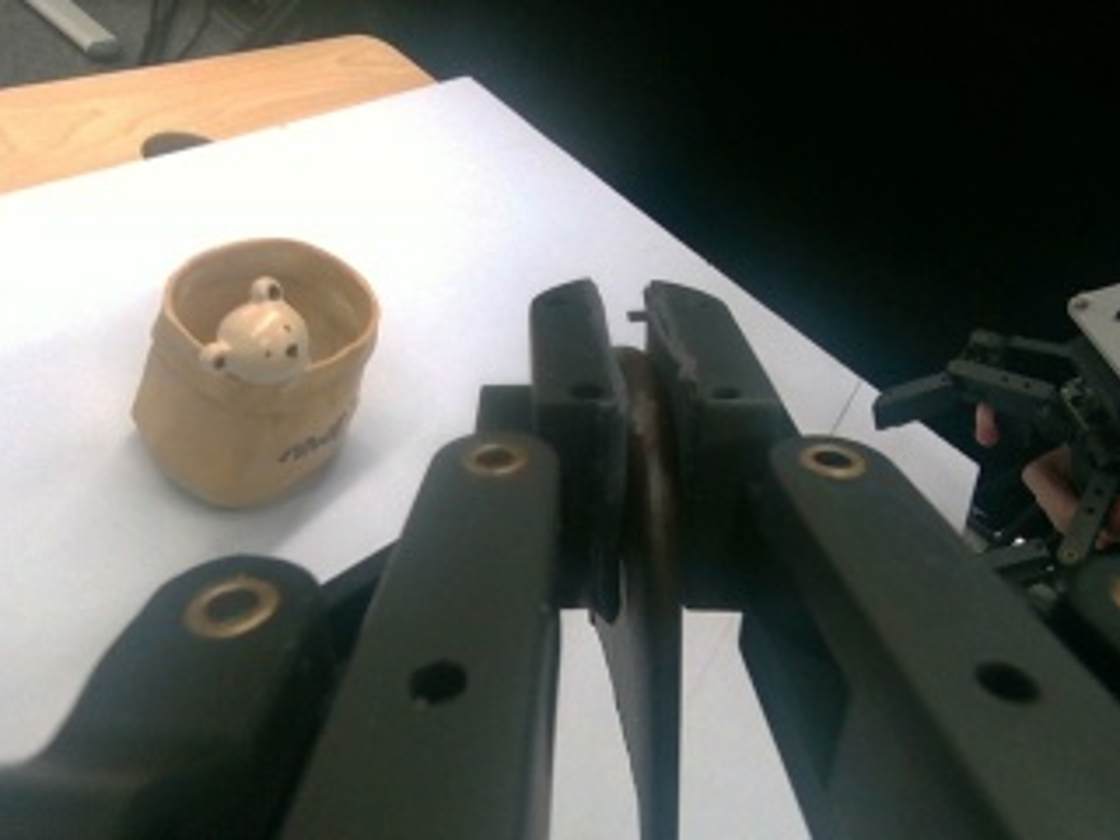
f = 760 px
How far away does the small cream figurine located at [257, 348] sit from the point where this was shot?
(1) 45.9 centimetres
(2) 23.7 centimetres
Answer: (2) 23.7 centimetres
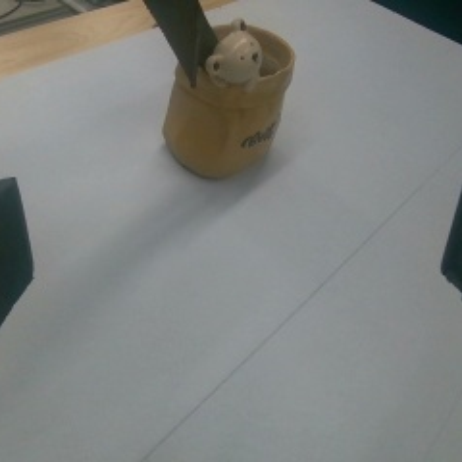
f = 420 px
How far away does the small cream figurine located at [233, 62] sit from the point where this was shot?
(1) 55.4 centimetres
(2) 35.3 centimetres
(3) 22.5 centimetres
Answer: (3) 22.5 centimetres
